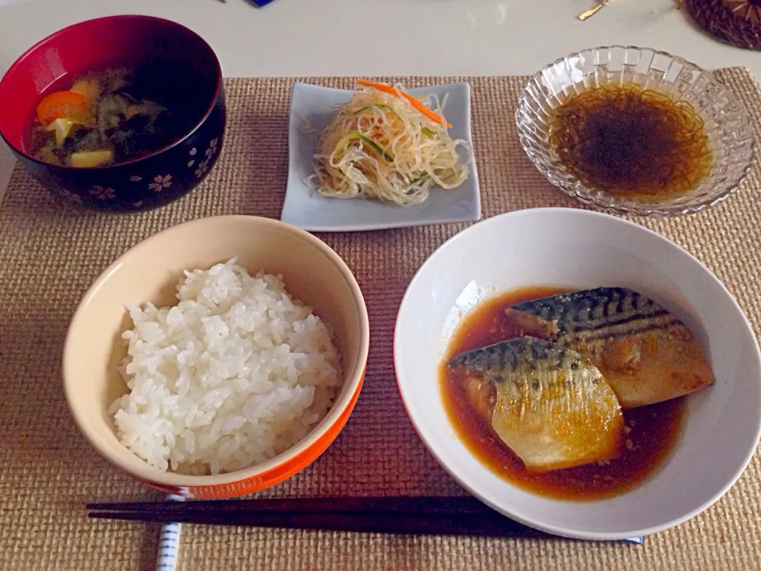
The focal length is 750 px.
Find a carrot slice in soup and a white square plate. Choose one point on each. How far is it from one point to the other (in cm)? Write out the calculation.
Carrot slice in soup: at (62, 106), depth ≈ 37.2 cm
White square plate: at (359, 208), depth ≈ 39.3 cm
Gap in the image plane ≈ 15.4 cm
Depth gap = 39.3 - 37.2 = 2.1 cm
Straight-line distance = √(gap in the image plane² + depth gap²) = √(15.4² + 2.1²) = 15.5 cm
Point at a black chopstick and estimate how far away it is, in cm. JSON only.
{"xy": [331, 513], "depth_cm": 29.7}
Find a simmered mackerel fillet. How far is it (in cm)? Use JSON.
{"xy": [622, 342], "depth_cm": 33.0}
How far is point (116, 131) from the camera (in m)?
0.367
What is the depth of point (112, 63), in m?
0.394
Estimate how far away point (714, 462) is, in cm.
29.1
